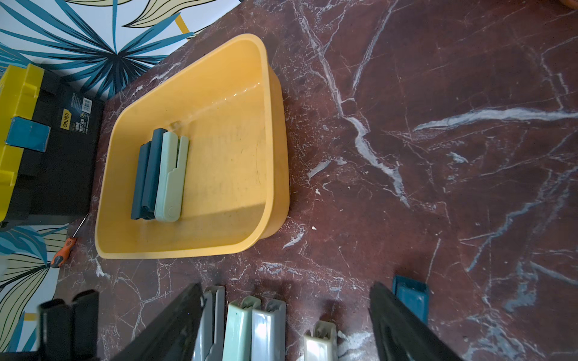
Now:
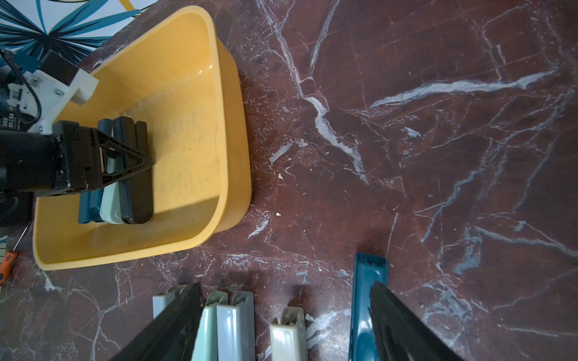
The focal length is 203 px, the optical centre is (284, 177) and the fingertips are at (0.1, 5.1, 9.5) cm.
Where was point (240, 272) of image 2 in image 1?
[273, 280]
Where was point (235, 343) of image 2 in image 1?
[268, 349]
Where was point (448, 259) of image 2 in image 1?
[497, 293]
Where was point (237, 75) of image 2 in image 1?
[280, 94]
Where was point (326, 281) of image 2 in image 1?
[360, 300]
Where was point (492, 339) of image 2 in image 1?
out of view
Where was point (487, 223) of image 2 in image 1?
[545, 260]
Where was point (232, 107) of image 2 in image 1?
[278, 123]
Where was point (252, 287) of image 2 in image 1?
[284, 296]
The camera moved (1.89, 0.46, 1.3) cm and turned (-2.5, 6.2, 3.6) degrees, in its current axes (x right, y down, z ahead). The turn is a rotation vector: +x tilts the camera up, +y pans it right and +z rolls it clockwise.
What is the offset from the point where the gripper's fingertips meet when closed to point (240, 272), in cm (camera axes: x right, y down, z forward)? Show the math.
Same point in image 1: (273, 280)
Lens distortion: small
Corrected for the turn = (273, 280) rotated by (2.5, -6.2, -3.6) degrees = (257, 271)
Shift in x = 257 − 240 = 17 px
Pixels from centre = 257 − 284 = -27 px
Depth = (focal length × move right − pixels from centre × move ahead) ÷ shift = (203 × 1.89 − (-27) × 1.3) ÷ 17 = (383.67 − (-35.1)) ÷ 17 = 418.77 ÷ 17 = 24.6 cm
Right of the camera ≈ -5.3 cm
Down from the camera ≈ 10.7 cm
Offset = (right, down, depth) − fingertips = (-5.3, 10.7, 24.6) − (0.1, 5.1, 9.5) = (-5.4, 5.6, 15.1) cm
Would closing now pinch that exact spot? no
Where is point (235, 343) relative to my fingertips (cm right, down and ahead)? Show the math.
Same point in image 1: (268, 349)
Lens distortion: small
Corrected for the turn = (268, 349) rotated by (2.5, -6.2, -3.6) degrees = (257, 337)
Shift in x = 257 − 235 = 22 px
Pixels from centre = 257 − 284 = -27 px
Depth = (focal length × move right − pixels from centre × move ahead) ÷ shift = (203 × 1.89 − (-27) × 1.3) ÷ 22 = (383.67 − (-35.1)) ÷ 22 = 418.77 ÷ 22 = 19.0 cm
Right of the camera ≈ -4.5 cm
Down from the camera ≈ 14.5 cm
Offset = (right, down, depth) − fingertips = (-4.5, 14.5, 19.0) − (0.1, 5.1, 9.5) = (-4.6, 9.4, 9.5) cm
Would closing now pinch that exact spot? no
